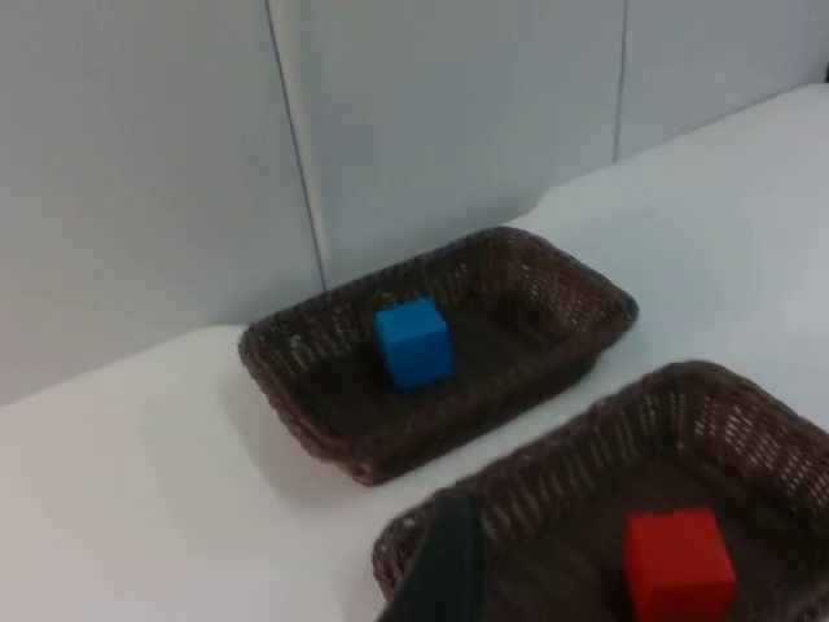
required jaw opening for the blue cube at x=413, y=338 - 54mm
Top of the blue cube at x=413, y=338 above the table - 71mm
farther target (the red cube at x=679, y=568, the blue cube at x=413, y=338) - The blue cube
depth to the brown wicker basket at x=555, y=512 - 545mm
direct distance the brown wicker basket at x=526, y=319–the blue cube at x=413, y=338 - 140mm
